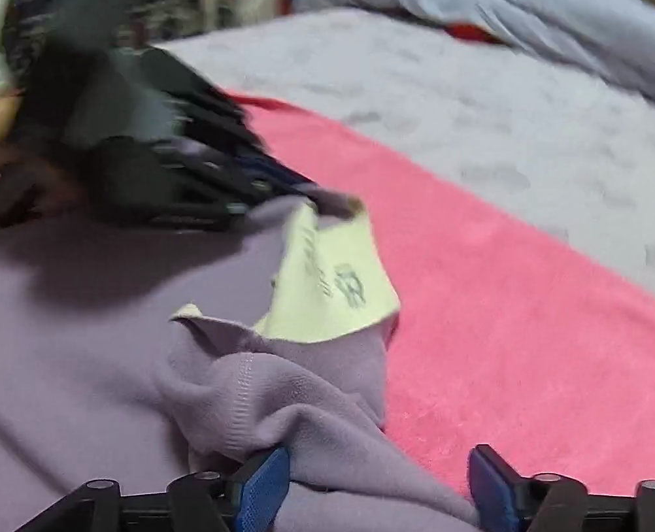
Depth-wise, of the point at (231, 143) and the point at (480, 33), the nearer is the point at (231, 143).
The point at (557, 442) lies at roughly 181 mm from the camera.
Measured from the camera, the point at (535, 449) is 178 mm away.
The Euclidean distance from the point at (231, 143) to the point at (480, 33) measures 658 mm.
